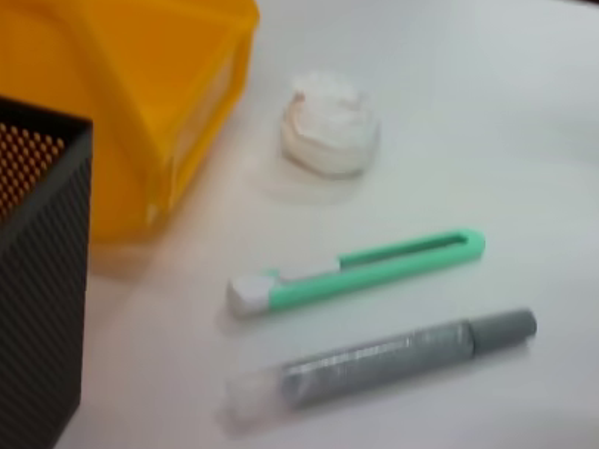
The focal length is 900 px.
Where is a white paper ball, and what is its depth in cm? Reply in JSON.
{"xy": [329, 126], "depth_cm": 44.2}
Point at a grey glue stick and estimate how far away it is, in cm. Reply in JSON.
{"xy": [381, 362], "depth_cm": 32.9}
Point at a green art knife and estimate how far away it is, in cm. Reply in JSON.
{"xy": [357, 272], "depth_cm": 37.6}
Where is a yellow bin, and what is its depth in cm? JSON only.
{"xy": [56, 11], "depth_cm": 29.6}
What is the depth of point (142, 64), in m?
0.431
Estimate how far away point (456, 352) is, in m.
0.344
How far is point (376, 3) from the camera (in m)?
0.636
